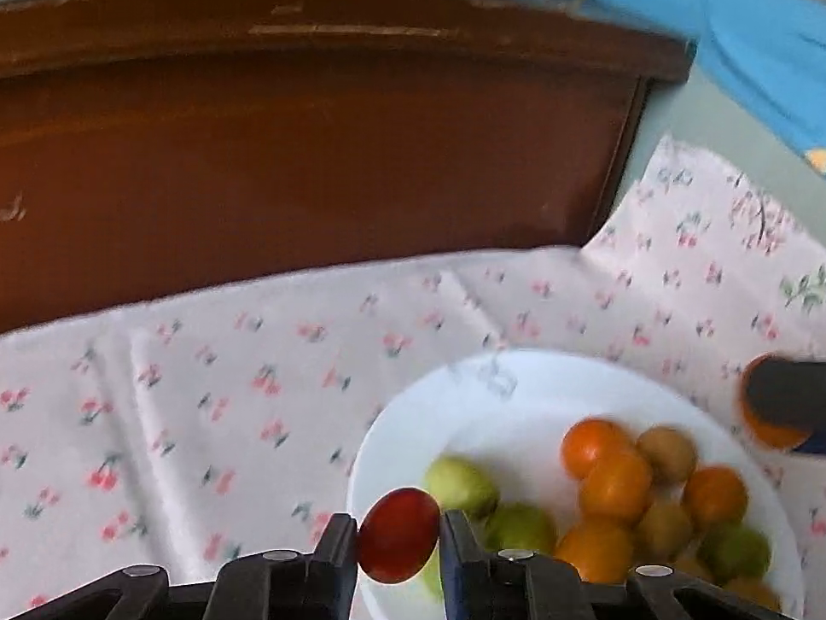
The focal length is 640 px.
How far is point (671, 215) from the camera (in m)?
0.38
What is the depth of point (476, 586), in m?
0.10
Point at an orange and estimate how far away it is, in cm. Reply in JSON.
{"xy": [775, 438], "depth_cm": 16.0}
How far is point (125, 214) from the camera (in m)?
0.28
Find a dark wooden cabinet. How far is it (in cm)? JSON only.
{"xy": [250, 160], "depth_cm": 29.2}
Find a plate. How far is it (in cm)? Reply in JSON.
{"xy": [489, 383], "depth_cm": 30.1}
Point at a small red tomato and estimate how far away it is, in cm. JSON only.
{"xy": [399, 536], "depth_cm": 14.2}
